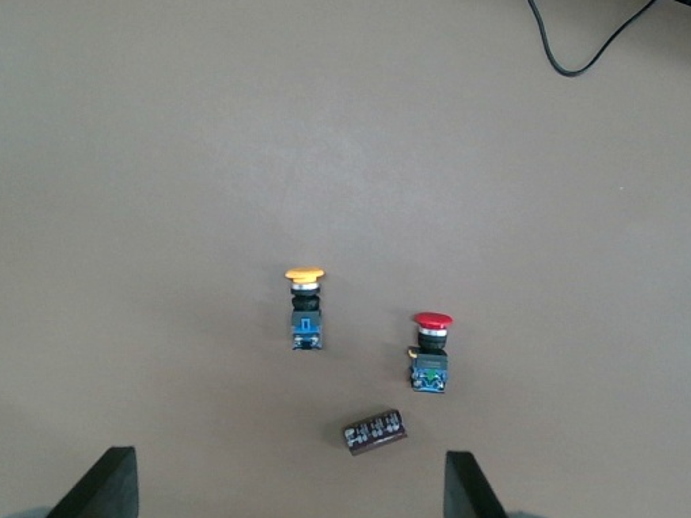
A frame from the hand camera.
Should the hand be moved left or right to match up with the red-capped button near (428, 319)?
Confirmed: right.
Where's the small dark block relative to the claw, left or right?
Confirmed: right.
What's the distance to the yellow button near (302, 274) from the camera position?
I'd estimate 20.4 in.
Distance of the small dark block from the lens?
The depth is 21.1 in.
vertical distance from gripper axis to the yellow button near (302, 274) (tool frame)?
0.7 in up.
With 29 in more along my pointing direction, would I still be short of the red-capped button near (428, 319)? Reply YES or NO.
NO
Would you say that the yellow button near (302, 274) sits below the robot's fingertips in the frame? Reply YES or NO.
NO.
